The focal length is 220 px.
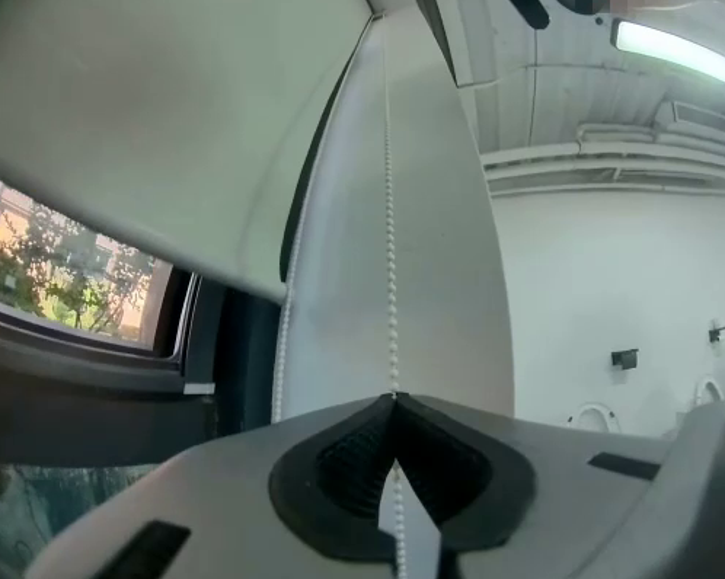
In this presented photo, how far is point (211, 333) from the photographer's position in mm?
200

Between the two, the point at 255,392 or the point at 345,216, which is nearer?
the point at 255,392

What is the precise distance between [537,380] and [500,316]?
1531 millimetres

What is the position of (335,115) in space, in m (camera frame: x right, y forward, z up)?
(-0.056, 0.342, 0.316)

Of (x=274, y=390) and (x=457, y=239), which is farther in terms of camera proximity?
(x=274, y=390)

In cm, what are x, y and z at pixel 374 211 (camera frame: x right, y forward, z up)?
(1.2, 22.5, 8.2)

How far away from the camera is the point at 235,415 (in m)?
0.193

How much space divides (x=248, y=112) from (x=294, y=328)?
0.740ft

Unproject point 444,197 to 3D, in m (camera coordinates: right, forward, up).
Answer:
(0.075, 0.188, 0.087)

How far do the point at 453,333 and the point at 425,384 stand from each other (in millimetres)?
43

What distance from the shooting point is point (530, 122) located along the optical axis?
1181mm

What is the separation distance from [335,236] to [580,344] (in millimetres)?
1739

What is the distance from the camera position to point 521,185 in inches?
56.76

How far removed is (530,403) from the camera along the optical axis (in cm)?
108.0

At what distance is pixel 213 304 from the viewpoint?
205 millimetres

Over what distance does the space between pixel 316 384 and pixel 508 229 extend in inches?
73.63

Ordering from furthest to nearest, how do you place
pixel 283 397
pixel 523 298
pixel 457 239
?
pixel 523 298
pixel 283 397
pixel 457 239

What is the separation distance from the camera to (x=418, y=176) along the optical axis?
209mm

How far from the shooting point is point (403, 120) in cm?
25.0

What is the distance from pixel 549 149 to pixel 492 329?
71.83 inches

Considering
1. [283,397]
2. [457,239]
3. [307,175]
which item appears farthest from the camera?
[307,175]

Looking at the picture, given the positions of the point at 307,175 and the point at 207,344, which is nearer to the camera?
the point at 207,344

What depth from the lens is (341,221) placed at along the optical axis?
0.801 ft
